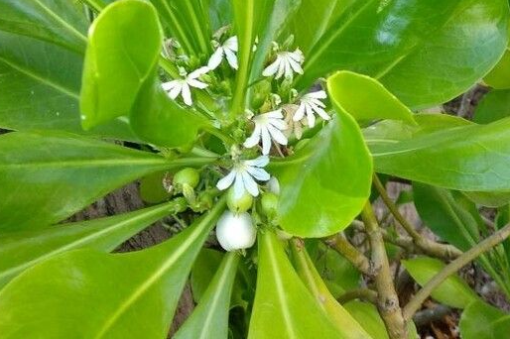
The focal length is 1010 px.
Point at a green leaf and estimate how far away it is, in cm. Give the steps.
Pixel: (324, 178)
Opposite edges: (299, 234), (352, 119)
Apparent size = √((352 − 299)² + (234 − 119)²) = 127 px
Actual size ≈ 3.9 cm
Depth = focal length × actual size ÷ apparent size = 1010 × 3.9 ÷ 127 = 31.0 cm
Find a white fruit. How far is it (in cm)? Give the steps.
Pixel: (235, 231)
Opposite edges: (216, 223), (255, 239)
Apparent size = √((255 − 216)² + (239 − 223)²) = 42 px
Actual size ≈ 1.5 cm
Depth = focal length × actual size ÷ apparent size = 1010 × 1.5 ÷ 42 = 36.1 cm
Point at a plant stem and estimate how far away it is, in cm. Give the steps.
Pixel: (383, 278)
Opposite edges: (367, 201), (397, 338)
Apparent size = √((397 − 367)² + (338 − 201)²) = 140 px
Actual size ≈ 5.7 cm
Depth = focal length × actual size ÷ apparent size = 1010 × 5.7 ÷ 140 = 41.1 cm
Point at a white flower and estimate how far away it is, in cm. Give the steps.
Pixel: (245, 175)
Opposite edges: (219, 189), (267, 163)
Apparent size = √((267 − 219)² + (189 − 163)²) = 55 px
Actual size ≈ 2.0 cm
Depth = focal length × actual size ÷ apparent size = 1010 × 2.0 ÷ 55 = 36.7 cm
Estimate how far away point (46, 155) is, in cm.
37.5
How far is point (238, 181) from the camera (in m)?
0.371
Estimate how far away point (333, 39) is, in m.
0.387
